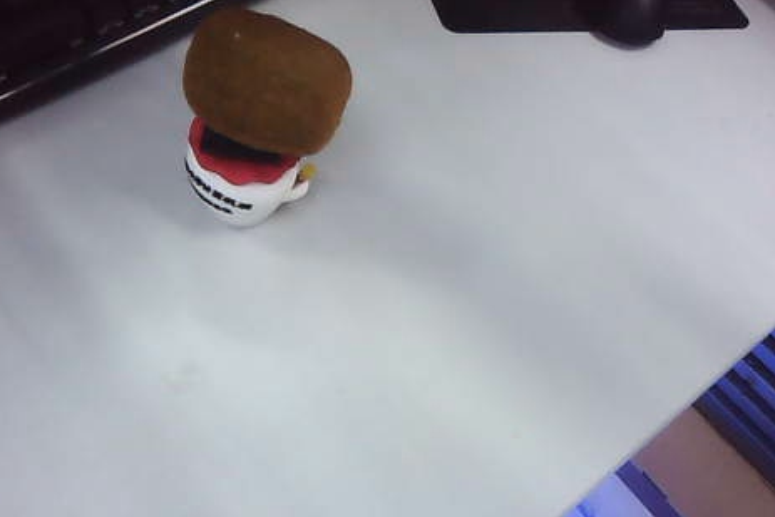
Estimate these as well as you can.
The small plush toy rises 107 mm from the work surface.
